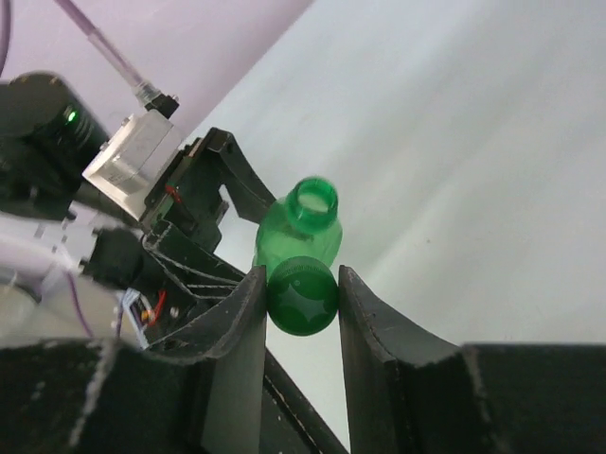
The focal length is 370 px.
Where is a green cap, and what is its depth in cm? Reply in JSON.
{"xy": [301, 286], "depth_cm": 13.5}
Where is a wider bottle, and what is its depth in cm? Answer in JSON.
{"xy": [299, 226], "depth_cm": 19.3}
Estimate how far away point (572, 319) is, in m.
0.368
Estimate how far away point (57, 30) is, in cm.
63.4
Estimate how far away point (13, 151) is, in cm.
24.3
